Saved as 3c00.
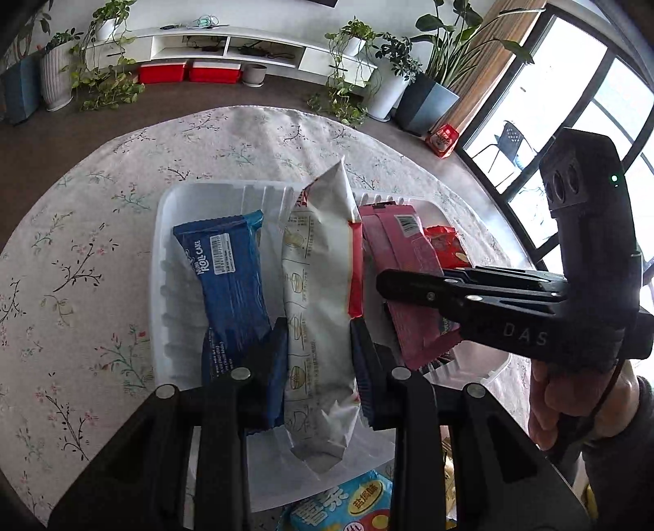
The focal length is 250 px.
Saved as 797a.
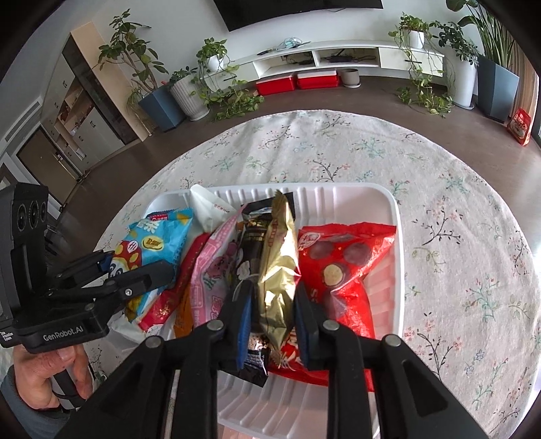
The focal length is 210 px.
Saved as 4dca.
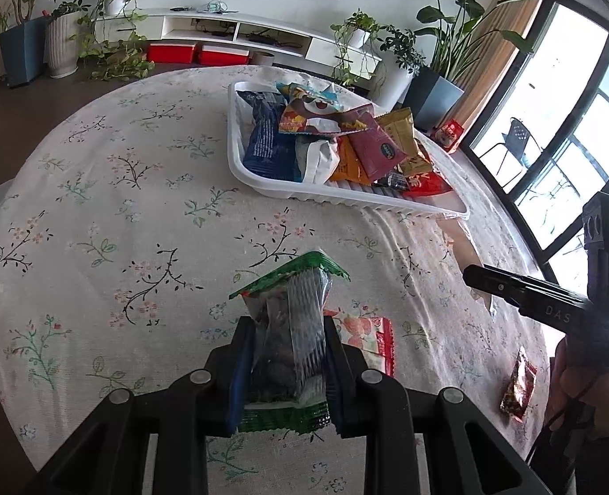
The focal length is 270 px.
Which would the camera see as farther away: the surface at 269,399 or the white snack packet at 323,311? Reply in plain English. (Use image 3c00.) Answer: Between the white snack packet at 323,311 and the surface at 269,399, the one that lies farther from the camera is the white snack packet at 323,311.
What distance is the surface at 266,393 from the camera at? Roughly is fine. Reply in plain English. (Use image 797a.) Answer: The surface at 266,393 has a depth from the camera of 119mm.
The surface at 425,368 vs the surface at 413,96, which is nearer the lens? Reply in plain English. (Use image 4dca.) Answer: Measured from the camera, the closer of the surface at 425,368 and the surface at 413,96 is the surface at 425,368.
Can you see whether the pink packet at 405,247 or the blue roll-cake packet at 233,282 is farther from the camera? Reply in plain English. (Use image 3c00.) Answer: Ranking the pink packet at 405,247 and the blue roll-cake packet at 233,282 by depth, the farther comes out as the pink packet.
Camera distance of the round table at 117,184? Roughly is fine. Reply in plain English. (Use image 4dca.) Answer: From where the picture was taken, the round table at 117,184 is about 172mm away.
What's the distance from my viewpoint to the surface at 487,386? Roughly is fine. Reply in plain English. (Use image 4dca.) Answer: Judging by eye, the surface at 487,386 is 179mm from the camera.
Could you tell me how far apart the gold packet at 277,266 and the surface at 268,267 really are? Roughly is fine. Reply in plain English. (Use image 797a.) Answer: The Euclidean distance from the gold packet at 277,266 to the surface at 268,267 measures 4mm.
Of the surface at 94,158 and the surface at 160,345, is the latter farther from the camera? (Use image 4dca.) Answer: No
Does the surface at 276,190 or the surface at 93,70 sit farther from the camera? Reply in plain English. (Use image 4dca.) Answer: Ranking the surface at 276,190 and the surface at 93,70 by depth, the farther comes out as the surface at 93,70.
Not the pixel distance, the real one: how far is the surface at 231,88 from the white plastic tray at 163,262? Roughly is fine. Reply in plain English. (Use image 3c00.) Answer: The distance separating the surface at 231,88 and the white plastic tray at 163,262 is roughly 1739mm.
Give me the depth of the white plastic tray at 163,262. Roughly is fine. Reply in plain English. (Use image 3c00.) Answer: The distance between the lens and the white plastic tray at 163,262 is 130mm.
